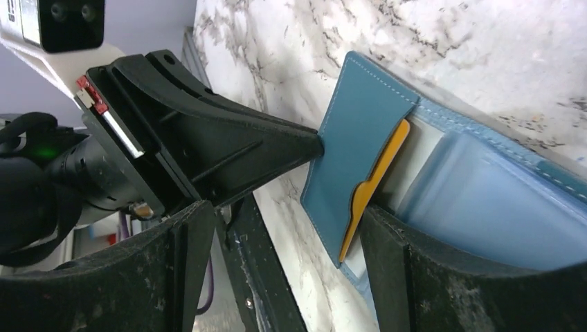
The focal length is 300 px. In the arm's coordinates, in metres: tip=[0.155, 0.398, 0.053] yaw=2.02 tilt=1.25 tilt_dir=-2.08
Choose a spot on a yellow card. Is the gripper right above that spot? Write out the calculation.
Yellow card: pixel (373, 180)
Where the gripper would land: (334, 202)
Gap right in the picture ~ 0.033 m
Gap up in the picture ~ 0.013 m
Picture right, in the arm's axes = (cos(yaw), sin(yaw)) = (cos(2.02), sin(2.02)) = (-0.434, 0.901)
Picture up, in the arm's axes = (-sin(yaw), cos(yaw)) = (-0.901, -0.434)
Move = gap right * picture right + gap up * picture up = 0.033 * (-0.434, 0.901) + 0.013 * (-0.901, -0.434) = (-0.026, 0.024) m
Target = tip + move = (0.155, 0.398) + (-0.026, 0.024) = (0.129, 0.422) m
Length of the move = sqrt((-0.026)**2 + 0.024**2) = 0.035 m
Lined up (within 0.02 m)? 0.035 >= 0.02, so no
